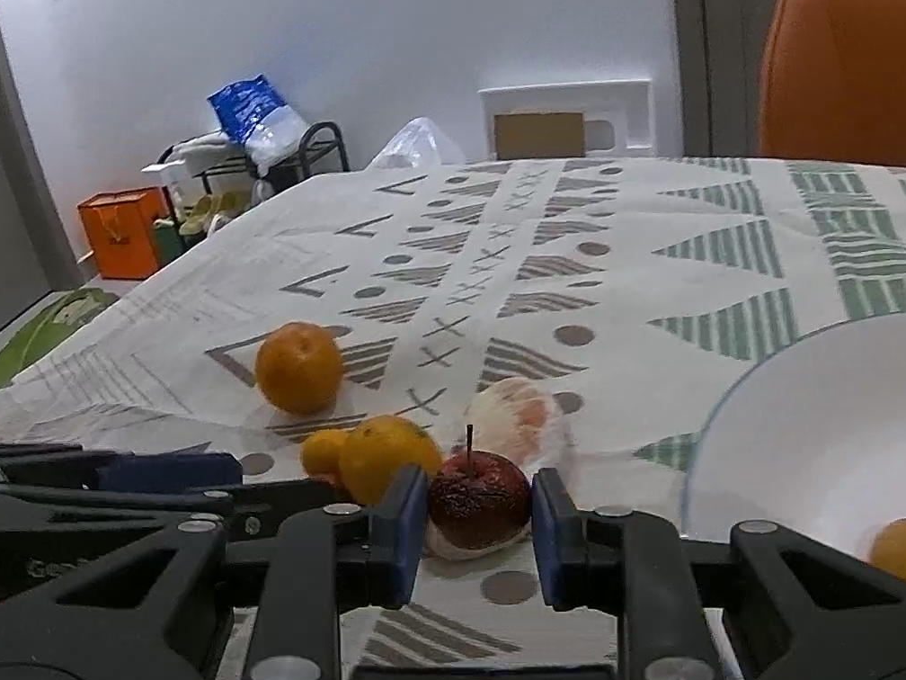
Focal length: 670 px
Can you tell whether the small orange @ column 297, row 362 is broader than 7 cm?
No.
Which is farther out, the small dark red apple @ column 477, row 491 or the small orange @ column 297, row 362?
small orange
